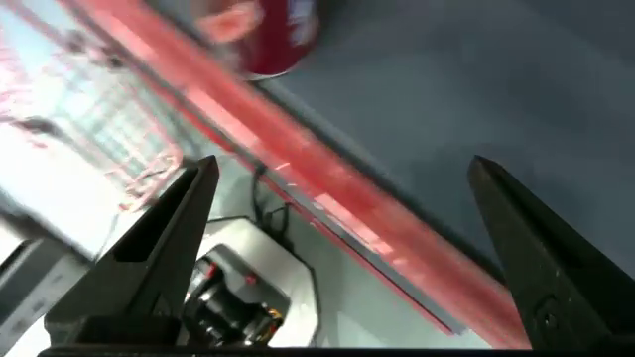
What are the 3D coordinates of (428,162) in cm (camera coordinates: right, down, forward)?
(5.9, -1.1, 18.0)

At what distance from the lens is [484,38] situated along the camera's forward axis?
0.635ft

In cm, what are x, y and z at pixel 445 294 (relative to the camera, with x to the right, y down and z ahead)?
(6.6, 5.9, 17.2)

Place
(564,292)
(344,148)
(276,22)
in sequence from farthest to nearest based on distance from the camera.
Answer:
(344,148)
(276,22)
(564,292)

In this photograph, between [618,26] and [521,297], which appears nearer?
[521,297]

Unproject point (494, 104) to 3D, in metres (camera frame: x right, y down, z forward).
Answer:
(0.099, -0.044, 0.186)

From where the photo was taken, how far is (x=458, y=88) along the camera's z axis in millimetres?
188

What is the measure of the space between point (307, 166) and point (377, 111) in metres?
0.051

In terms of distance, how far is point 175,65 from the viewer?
20.3 centimetres

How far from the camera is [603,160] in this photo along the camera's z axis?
178 mm

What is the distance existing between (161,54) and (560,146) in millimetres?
241

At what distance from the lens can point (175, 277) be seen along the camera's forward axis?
90 mm

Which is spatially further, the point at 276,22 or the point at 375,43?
the point at 375,43

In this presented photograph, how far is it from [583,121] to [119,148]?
54.58 inches

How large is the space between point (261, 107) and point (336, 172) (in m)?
0.059

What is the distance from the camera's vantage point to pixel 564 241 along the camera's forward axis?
8.5cm

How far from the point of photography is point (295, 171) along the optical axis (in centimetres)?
18.9

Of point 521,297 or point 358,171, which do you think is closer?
point 521,297

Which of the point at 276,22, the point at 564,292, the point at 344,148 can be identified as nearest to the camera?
the point at 564,292

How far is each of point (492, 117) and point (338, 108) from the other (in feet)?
0.283

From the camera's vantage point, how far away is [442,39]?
0.195 meters

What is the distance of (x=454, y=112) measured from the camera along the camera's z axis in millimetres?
185

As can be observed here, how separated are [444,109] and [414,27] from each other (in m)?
0.055
